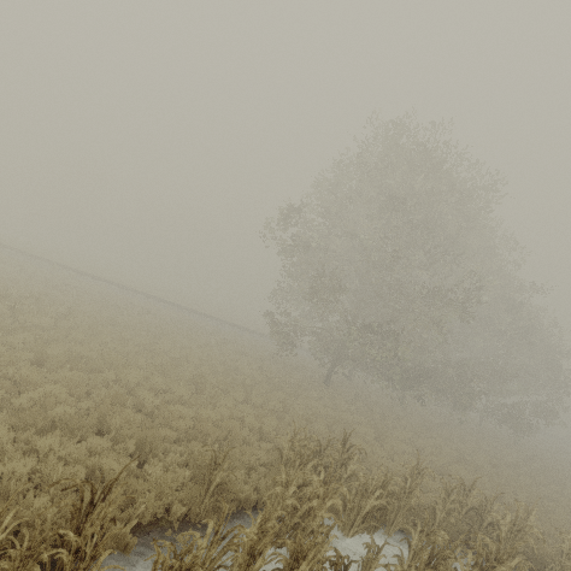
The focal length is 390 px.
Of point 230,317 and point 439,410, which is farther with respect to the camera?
point 230,317

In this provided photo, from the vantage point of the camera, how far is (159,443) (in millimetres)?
8793

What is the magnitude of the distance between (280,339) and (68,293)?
13699mm

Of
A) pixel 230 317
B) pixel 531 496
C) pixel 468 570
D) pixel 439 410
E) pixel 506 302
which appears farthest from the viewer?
pixel 230 317

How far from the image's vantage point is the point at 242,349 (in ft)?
92.1

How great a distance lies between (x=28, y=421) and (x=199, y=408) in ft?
17.5

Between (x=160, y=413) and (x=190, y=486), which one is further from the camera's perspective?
(x=160, y=413)

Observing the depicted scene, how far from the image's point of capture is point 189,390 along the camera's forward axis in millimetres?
14228

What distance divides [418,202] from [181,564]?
19472 mm

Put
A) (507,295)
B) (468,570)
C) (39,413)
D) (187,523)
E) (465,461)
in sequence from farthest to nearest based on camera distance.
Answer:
(507,295) → (465,461) → (39,413) → (468,570) → (187,523)

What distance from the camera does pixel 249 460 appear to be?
10.1 metres

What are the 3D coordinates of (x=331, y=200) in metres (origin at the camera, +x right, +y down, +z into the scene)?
(3.28, -6.13, 28.05)

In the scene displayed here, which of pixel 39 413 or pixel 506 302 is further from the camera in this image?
pixel 506 302

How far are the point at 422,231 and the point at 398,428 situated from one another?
10805 mm

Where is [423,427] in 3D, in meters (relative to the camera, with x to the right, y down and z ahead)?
(8.62, 8.94, 24.82)

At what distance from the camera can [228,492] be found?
7989 millimetres

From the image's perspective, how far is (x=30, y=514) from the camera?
5.58 metres

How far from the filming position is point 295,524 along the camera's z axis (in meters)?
7.77

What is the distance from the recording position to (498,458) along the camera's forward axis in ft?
78.5

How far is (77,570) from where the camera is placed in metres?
4.23

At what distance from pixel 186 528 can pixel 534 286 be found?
2844 centimetres
